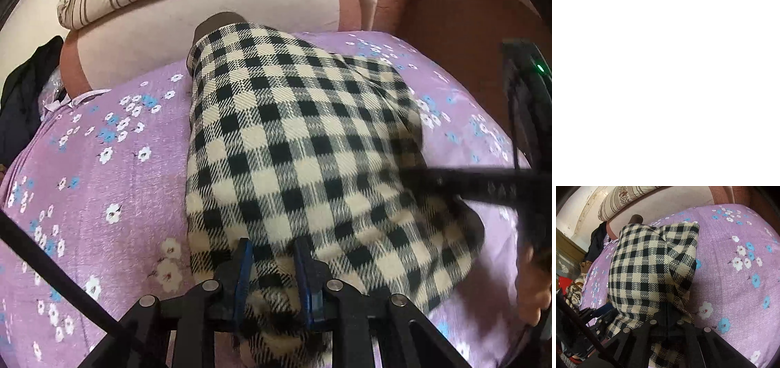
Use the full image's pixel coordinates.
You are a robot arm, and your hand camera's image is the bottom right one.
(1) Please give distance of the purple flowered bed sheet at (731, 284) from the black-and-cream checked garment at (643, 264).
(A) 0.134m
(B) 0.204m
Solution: (A)
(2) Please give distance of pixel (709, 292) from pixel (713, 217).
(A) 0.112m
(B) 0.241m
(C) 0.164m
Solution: (B)
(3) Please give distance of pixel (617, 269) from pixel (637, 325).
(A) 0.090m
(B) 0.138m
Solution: (A)
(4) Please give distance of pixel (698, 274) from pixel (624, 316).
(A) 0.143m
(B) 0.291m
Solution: (A)
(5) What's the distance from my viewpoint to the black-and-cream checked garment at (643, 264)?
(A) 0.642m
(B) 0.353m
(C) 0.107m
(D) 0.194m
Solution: (C)
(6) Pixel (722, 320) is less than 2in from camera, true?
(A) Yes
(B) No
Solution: (B)
